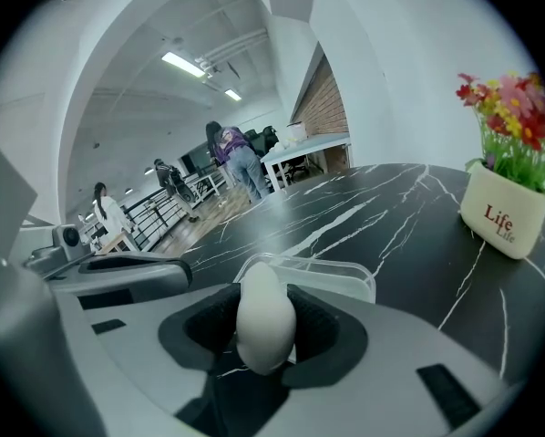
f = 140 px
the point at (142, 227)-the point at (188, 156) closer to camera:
the point at (142, 227)
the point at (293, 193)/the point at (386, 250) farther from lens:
the point at (293, 193)
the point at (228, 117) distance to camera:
384.1 cm
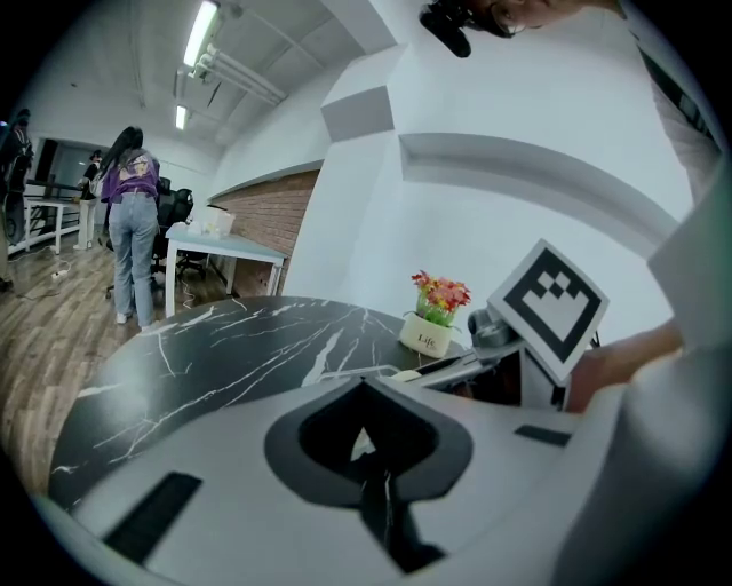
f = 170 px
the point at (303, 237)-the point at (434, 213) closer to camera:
the point at (434, 213)
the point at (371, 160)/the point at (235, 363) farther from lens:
the point at (371, 160)
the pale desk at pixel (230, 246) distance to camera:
92.5 cm
